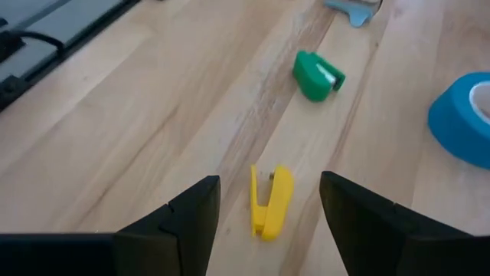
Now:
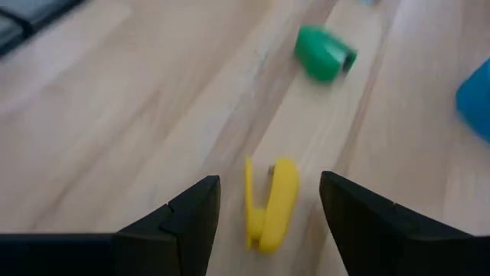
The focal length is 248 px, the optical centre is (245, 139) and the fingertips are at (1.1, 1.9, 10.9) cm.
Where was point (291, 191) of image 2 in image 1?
[287, 192]
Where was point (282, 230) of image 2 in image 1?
[280, 223]
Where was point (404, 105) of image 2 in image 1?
[385, 119]
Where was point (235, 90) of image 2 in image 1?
[241, 107]
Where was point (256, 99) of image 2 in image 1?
[260, 114]
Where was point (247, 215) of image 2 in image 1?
[252, 212]
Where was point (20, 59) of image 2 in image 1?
[56, 76]
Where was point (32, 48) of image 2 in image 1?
[66, 66]
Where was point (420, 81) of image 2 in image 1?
[399, 99]
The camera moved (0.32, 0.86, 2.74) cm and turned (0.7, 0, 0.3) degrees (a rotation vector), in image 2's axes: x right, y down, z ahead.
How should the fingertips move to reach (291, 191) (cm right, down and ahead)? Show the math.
In image 1: (287, 192)
Lens distortion: small
Without the rotation = (287, 192) rotated by (-0.7, 0, -0.3) degrees = (287, 195)
Parallax in x = 287 − 291 = -4 px, too small to triangulate
Depth by eye ≈ 10.6 cm
Right of the camera = (x − centre x) × depth / focal length = (291 − 245) × 10.6 / 248 = 2.0 cm
Down from the camera = (y − centre y) × depth / focal length = (191 − 139) × 10.6 / 248 = 2.2 cm
Offset = (right, down, depth) − fingertips = (2.0, 2.2, 10.6) − (1.1, 1.9, 10.9) = (0.9, 0.3, -0.3) cm
Between the fingers? yes
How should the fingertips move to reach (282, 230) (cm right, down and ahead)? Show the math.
In image 1: (280, 223)
Lens distortion: small
Without the rotation = (280, 223) rotated by (-0.7, 0, -0.3) degrees = (281, 226)
Parallax in y = 226 − 230 = -4 px, too small to triangulate
Depth by eye ≈ 10.0 cm
Right of the camera = (x − centre x) × depth / focal length = (282 − 245) × 10.0 / 248 = 1.5 cm
Down from the camera = (y − centre y) × depth / focal length = (230 − 139) × 10.0 / 248 = 3.7 cm
Offset = (right, down, depth) − fingertips = (1.5, 3.7, 10.0) − (1.1, 1.9, 10.9) = (0.4, 1.8, -0.9) cm
Between the fingers? maybe
